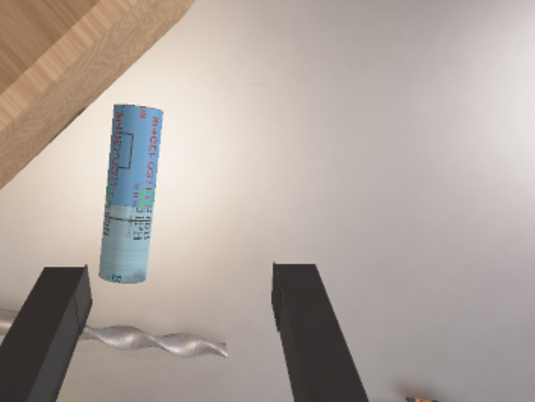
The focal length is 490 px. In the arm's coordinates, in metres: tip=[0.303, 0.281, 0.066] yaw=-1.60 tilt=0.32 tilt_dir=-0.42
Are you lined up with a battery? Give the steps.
Battery: at (131, 193)
Going straight down, the gripper lands at: (176, 263)
Error right in the picture: about -0.017 m
Error up in the picture: about 0.032 m
Picture right, in the arm's axes = (cos(yaw), sin(yaw)) = (cos(-1.60), sin(-1.60)) = (-0.029, -1.000)
Picture up, in the arm's axes = (-sin(yaw), cos(yaw)) = (1.000, -0.029)
Move = error right * picture right + error up * picture up = -0.017 * (-0.029, -1.000) + 0.032 * (1.000, -0.029) = (0.032, 0.016) m
Goal = tip + move = (0.303, 0.281) + (0.032, 0.016) = (0.335, 0.297) m
Distance to move = sqrt(0.032^2 + 0.016^2) = 0.036 m
Lined up (within 0.02 m)? 0.036 >= 0.02, so no
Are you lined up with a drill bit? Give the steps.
Drill bit: at (109, 334)
Going straight down, the gripper lands at: (176, 263)
Error right in the picture: about -0.027 m
Error up in the picture: about -0.026 m
Picture right, in the arm's axes = (cos(yaw), sin(yaw)) = (cos(-1.60), sin(-1.60)) = (-0.029, -1.000)
Picture up, in the arm's axes = (-sin(yaw), cos(yaw)) = (1.000, -0.029)
Move = error right * picture right + error up * picture up = -0.027 * (-0.029, -1.000) + (-0.026) * (1.000, -0.029) = (-0.025, 0.028) m
Goal = tip + move = (0.303, 0.281) + (-0.025, 0.028) = (0.278, 0.309) m
Distance to move = sqrt((-0.025)^2 + 0.028^2) = 0.038 m
Lined up (within 0.02 m)? 0.038 >= 0.02, so no
